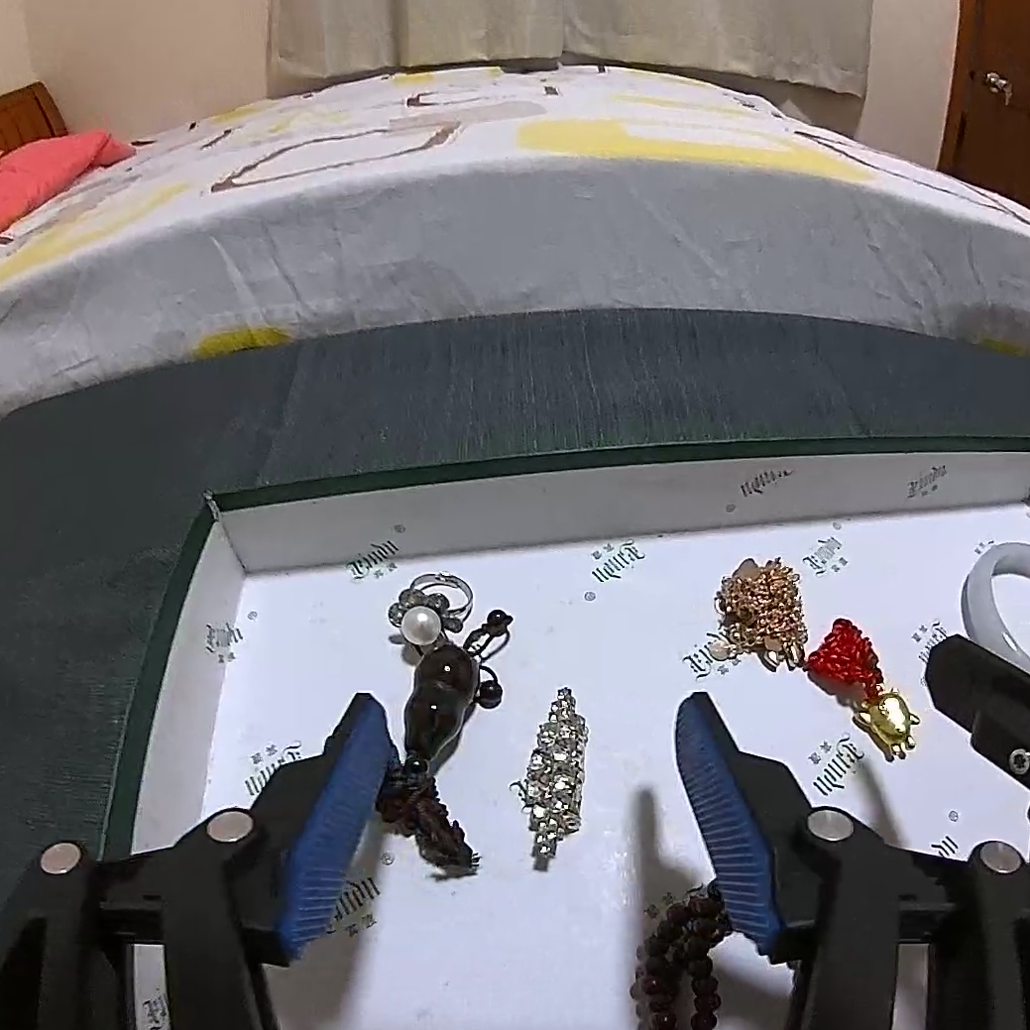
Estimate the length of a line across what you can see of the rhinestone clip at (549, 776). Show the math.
True span ~ 1.5 cm
Opposite edges: (524, 774), (584, 779)
Span in the image = sqrt((584 - 524)**2 + (779 - 774)**2) = 60 px
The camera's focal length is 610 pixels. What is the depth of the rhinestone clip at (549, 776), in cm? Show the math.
Distance = focal length * true span / span in the image = 610 * 1.5 / 60 = 15.2 cm
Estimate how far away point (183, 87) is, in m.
1.158
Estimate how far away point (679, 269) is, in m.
0.337
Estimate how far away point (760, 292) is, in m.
0.342
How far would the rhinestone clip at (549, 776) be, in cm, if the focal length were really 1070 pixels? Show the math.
Distance = focal length * true span / span in the image = 1070 * 1.5 / 60 = 26.8 cm
